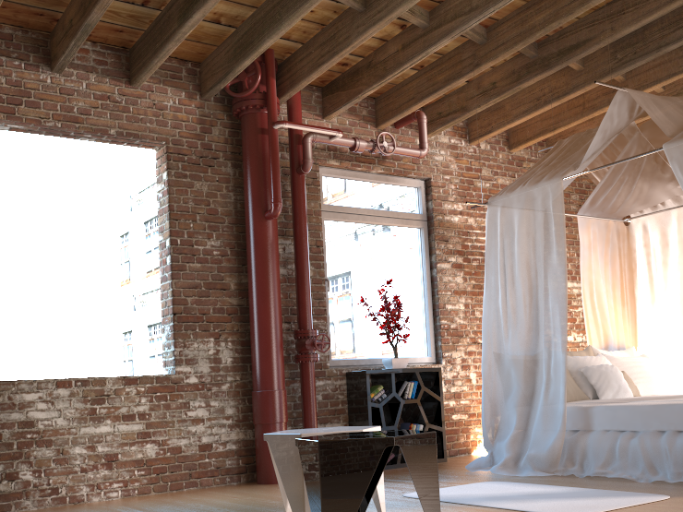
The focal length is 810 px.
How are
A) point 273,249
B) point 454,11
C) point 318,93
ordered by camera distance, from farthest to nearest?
point 318,93 → point 273,249 → point 454,11

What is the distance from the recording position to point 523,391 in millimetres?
5965

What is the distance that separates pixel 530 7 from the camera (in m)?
6.18

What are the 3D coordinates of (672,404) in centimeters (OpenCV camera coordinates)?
(210, 94, 508)

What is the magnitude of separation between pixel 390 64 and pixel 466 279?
2.41 metres

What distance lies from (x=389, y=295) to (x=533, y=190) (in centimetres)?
197

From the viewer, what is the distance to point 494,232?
20.8 ft

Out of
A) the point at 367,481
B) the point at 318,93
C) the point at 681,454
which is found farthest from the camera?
the point at 318,93

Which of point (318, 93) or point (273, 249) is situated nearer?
point (273, 249)

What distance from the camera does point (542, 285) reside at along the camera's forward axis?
6.00m

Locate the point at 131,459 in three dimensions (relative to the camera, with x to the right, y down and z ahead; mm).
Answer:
(-1525, 1485, 5835)

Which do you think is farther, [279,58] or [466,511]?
[279,58]

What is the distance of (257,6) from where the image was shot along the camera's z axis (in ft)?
19.5

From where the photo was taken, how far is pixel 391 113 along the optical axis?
7492 mm

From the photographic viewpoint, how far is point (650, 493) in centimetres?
453

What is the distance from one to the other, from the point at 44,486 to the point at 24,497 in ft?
0.48

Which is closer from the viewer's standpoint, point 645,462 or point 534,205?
point 645,462

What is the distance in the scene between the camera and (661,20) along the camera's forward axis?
6610 millimetres

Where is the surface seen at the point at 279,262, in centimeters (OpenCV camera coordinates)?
(-50, 6, 652)

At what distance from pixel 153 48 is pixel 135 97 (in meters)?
0.51

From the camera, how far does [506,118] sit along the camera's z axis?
7936 mm

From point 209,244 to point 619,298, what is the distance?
369 cm

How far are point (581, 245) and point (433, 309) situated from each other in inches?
60.1
